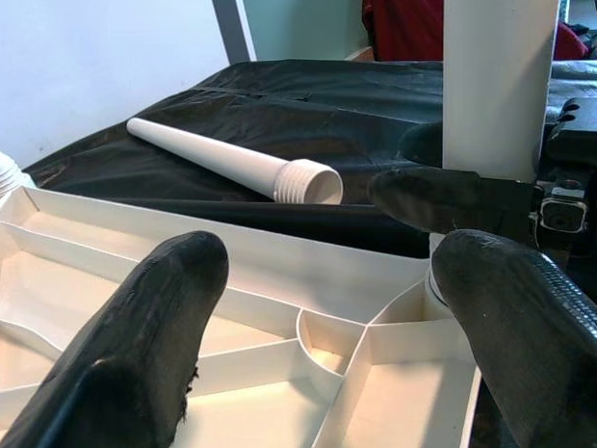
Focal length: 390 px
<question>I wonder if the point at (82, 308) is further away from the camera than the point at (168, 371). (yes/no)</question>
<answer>Yes.</answer>
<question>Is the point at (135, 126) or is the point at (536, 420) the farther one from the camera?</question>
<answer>The point at (135, 126).</answer>
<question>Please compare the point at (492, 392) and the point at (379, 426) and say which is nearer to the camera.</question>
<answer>The point at (492, 392).</answer>
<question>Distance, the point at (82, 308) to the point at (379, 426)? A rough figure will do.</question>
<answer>185 millimetres.</answer>
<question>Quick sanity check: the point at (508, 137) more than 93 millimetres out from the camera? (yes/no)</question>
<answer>Yes.</answer>
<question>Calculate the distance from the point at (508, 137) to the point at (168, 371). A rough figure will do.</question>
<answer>134 millimetres.</answer>
